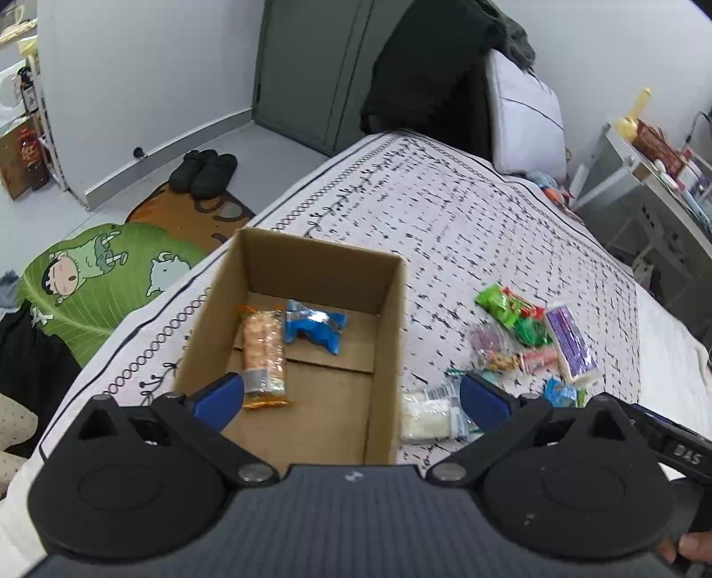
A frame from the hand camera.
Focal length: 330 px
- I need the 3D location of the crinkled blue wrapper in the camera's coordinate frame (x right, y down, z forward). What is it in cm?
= (-3.6, 3.3, 30.9)
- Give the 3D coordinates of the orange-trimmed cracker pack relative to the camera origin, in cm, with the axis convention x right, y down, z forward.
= (-8.0, 4.9, 28.7)
